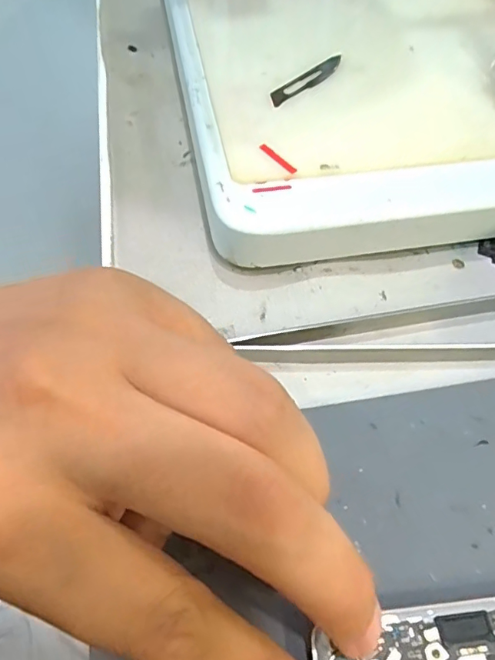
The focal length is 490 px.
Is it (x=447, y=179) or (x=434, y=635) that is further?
(x=447, y=179)

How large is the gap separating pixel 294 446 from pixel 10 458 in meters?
0.052

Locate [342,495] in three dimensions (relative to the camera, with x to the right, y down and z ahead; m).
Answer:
(0.026, 0.046, 0.135)

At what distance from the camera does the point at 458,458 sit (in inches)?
5.60

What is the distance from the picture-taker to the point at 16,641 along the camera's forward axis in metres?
0.344

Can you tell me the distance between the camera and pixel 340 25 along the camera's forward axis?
0.225 meters

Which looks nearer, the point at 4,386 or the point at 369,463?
the point at 4,386

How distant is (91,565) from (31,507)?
0.015 metres

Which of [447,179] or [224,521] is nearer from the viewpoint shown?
[224,521]

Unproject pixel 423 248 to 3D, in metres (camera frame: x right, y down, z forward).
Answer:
(0.069, -0.032, 0.190)

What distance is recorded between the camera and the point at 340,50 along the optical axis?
0.707ft

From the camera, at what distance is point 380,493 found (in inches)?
5.36

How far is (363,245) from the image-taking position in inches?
7.03

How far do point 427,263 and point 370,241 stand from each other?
2.8cm

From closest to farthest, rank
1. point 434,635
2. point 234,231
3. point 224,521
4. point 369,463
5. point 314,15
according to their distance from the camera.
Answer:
point 224,521 → point 434,635 → point 369,463 → point 234,231 → point 314,15

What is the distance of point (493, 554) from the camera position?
0.129 meters

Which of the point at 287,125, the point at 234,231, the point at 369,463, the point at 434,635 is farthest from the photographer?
the point at 287,125

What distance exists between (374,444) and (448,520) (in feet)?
0.090

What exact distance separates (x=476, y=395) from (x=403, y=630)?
72 mm

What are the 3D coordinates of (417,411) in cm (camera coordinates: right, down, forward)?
(5.2, 2.5, 14.9)

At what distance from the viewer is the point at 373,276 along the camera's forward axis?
0.600 feet

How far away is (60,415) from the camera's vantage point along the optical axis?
0.288 ft

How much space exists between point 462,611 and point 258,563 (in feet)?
0.208
